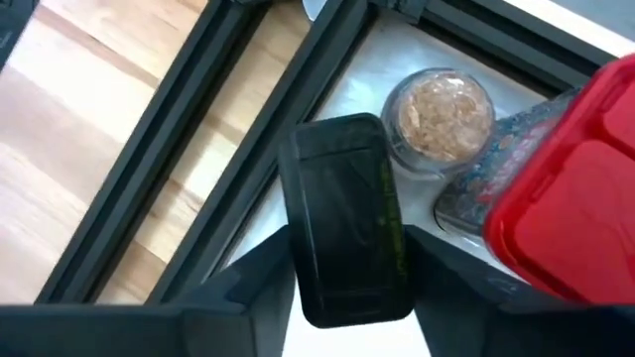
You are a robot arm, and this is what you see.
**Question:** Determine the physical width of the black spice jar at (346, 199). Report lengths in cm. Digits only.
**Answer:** 3.1

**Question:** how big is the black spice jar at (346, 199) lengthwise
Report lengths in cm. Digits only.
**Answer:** 5.9

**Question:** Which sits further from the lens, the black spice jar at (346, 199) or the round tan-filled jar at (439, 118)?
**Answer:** round tan-filled jar

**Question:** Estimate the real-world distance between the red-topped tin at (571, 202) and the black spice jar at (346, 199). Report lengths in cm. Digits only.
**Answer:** 5.8

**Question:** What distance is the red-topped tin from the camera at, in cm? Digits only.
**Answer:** 8.2

